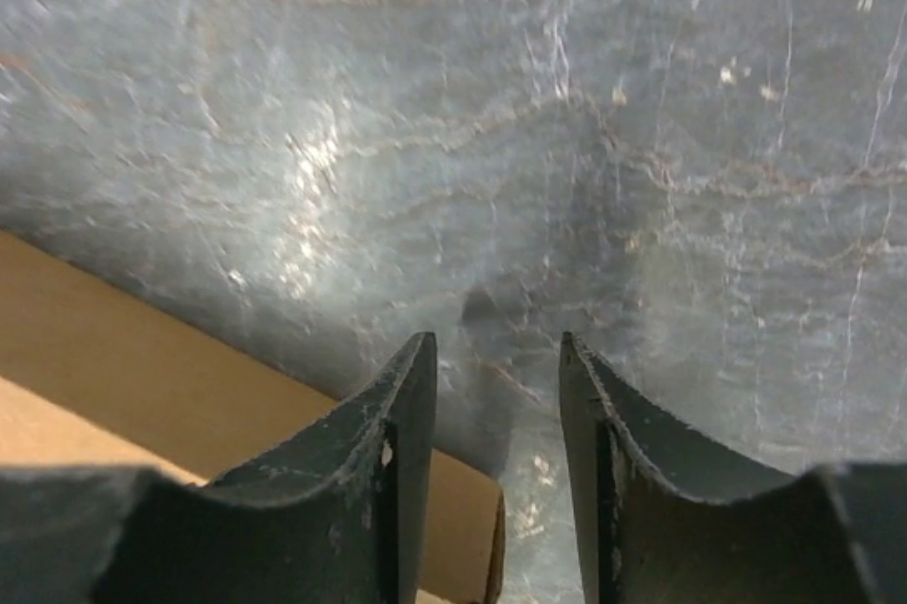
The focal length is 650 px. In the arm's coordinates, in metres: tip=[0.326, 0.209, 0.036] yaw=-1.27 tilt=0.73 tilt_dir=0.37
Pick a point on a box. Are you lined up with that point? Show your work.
Box: pixel (87, 374)
Going straight down, the gripper lands at: (501, 329)
Offset right in the image ≈ -0.085 m
Offset up in the image ≈ -0.001 m
Image right, in the arm's axes = (cos(yaw), sin(yaw)) = (cos(-1.27), sin(-1.27)) = (0.296, -0.955)
Image up, in the arm's axes = (-sin(yaw), cos(yaw)) = (0.955, 0.296)
Move = offset right × image right + offset up × image up = -0.085 × (0.296, -0.955) + (-0.001) × (0.955, 0.296) = (-0.026, 0.081) m
Target = tip + move = (0.326, 0.209) + (-0.026, 0.081) = (0.300, 0.290) m
Distance to move = √((-0.026)² + 0.081²) = 0.085 m
Lined up (within 0.02 m)? 0.085 ≥ 0.02, so no
